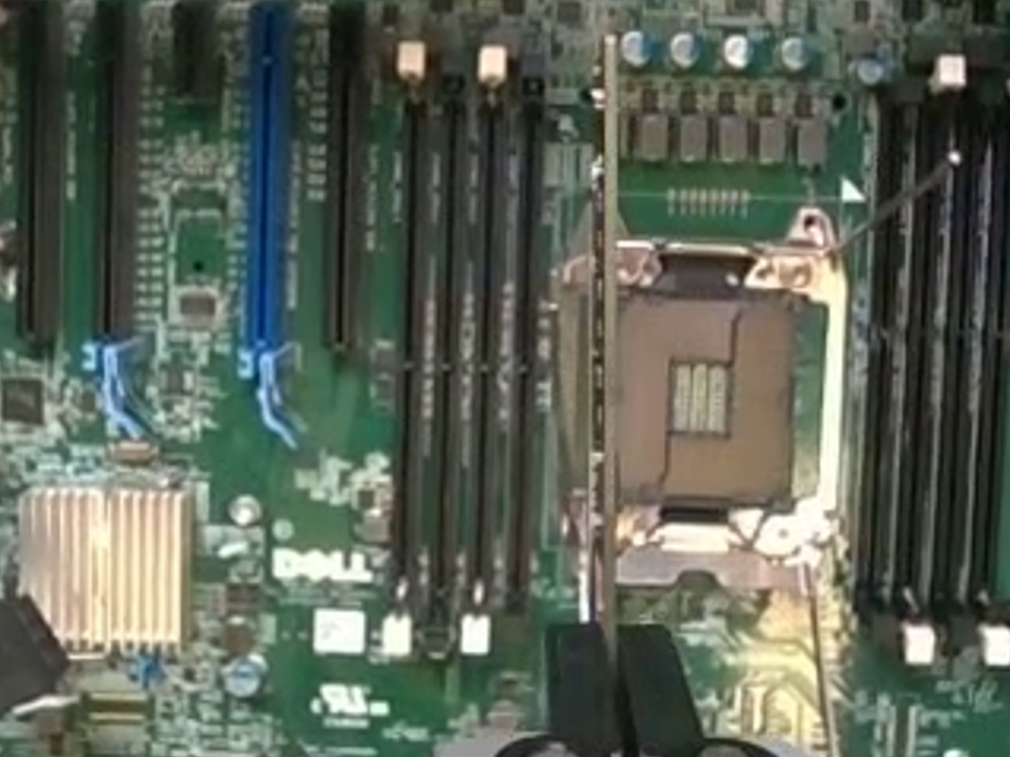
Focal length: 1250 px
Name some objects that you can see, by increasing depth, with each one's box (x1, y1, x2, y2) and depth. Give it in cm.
black RAM slot: [92, 0, 142, 339], 32.3 cm
black RAM slot: [16, 0, 66, 352], 32.3 cm
blue expansion slot: [237, 0, 298, 447], 32.4 cm
black RAM slot: [171, 0, 225, 105], 32.4 cm
black RAM slot: [326, 6, 370, 358], 32.7 cm
black RAM slot: [503, 76, 548, 611], 32.9 cm
black RAM slot: [855, 98, 906, 614], 32.9 cm
black RAM slot: [915, 101, 982, 618], 32.9 cm
black RAM slot: [890, 101, 947, 618], 33.0 cm
silver heatsink: [19, 488, 190, 652], 33.0 cm
black RAM slot: [874, 105, 925, 611], 33.3 cm
black RAM slot: [469, 89, 507, 605], 33.3 cm
black RAM slot: [424, 76, 472, 656], 33.4 cm
black RAM slot: [389, 86, 431, 592], 33.5 cm

